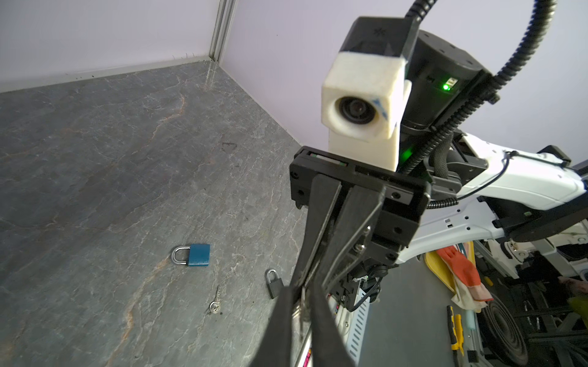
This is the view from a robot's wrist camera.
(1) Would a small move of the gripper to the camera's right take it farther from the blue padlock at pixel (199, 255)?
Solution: yes
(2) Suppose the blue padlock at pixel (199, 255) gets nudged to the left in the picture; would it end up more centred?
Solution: no
